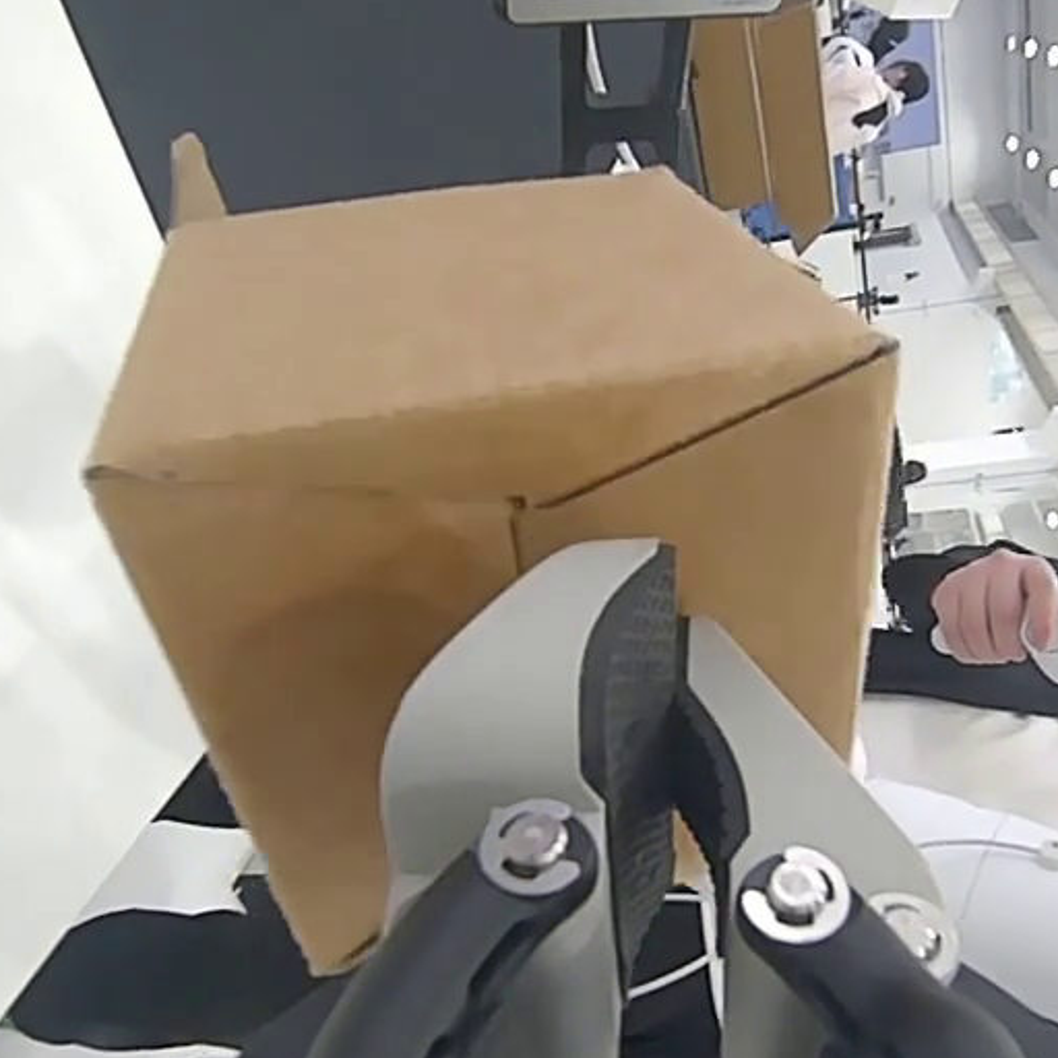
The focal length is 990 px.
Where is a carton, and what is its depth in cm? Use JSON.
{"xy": [453, 358], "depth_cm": 11.3}
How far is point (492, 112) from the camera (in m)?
0.970
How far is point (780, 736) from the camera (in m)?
0.114
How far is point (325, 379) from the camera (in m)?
0.111
